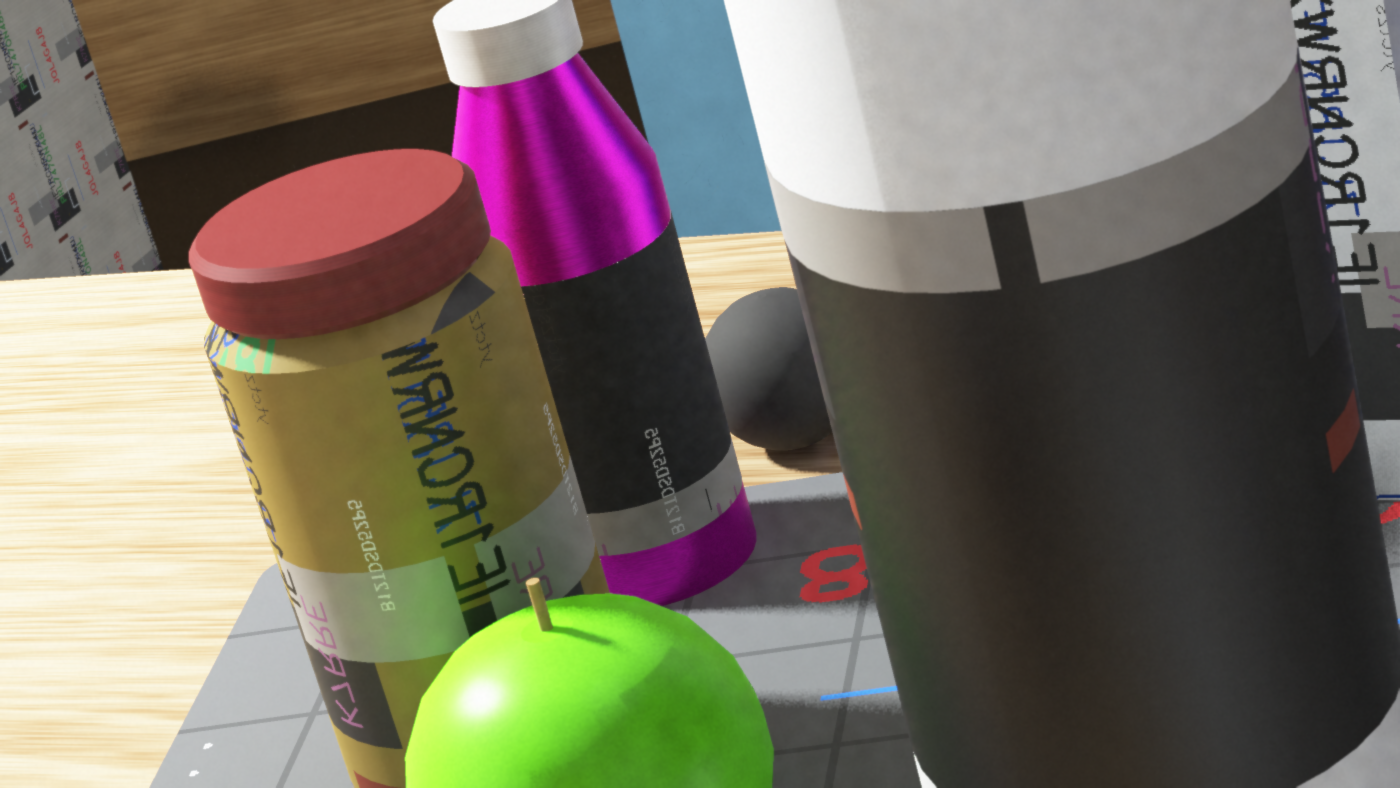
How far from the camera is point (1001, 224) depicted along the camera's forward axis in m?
0.487

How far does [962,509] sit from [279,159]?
3.463 metres

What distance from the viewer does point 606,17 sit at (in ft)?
13.126

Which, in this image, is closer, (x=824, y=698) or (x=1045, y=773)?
(x=1045, y=773)

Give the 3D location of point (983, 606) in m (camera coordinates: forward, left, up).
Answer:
(0.523, -0.046, -0.035)

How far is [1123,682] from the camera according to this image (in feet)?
1.707

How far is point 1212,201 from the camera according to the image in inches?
19.37

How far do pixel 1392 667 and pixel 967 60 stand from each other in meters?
0.144

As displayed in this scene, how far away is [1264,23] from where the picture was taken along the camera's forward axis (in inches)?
19.48

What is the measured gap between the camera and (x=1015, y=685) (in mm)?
527

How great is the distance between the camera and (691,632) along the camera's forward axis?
600mm

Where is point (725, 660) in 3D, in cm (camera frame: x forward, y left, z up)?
(60.0, -0.5, -5.0)

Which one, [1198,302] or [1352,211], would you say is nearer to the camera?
[1198,302]

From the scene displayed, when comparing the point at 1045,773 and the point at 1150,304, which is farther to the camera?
the point at 1045,773

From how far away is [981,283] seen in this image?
1.616 feet

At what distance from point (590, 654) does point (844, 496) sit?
0.181 metres
